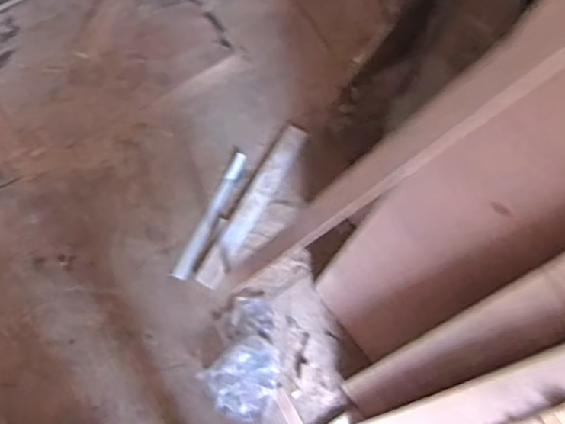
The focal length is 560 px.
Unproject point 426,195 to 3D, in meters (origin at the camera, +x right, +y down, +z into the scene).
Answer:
(0.268, -0.027, 1.159)

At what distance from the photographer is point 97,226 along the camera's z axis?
163.8 centimetres

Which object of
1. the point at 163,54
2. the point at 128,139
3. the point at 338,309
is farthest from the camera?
the point at 163,54

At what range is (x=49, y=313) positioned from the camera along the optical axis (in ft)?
5.030

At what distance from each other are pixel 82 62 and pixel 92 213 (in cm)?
57.8

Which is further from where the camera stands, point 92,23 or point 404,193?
point 92,23

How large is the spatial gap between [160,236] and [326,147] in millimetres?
599

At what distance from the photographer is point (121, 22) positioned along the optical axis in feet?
6.543

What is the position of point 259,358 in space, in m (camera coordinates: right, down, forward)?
(-0.066, 0.405, 1.533)

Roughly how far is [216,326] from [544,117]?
0.950 metres

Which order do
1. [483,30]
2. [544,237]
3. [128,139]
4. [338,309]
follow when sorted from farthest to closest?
[128,139]
[338,309]
[483,30]
[544,237]

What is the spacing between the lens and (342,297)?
1574mm

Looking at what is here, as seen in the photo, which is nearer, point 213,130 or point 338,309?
point 338,309

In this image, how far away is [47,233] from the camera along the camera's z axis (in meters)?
1.614

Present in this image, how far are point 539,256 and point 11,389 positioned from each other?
1.305 meters

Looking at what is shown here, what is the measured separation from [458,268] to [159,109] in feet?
3.639

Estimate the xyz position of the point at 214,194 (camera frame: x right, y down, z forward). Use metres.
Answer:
(-0.216, -0.051, 1.742)

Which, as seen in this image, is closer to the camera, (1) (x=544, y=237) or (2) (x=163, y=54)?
(1) (x=544, y=237)

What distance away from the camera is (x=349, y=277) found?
151.9 centimetres

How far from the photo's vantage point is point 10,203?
1.630m

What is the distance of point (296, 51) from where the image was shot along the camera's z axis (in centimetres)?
201.1

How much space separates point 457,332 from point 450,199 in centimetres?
27.2

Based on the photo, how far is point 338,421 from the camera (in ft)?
4.843
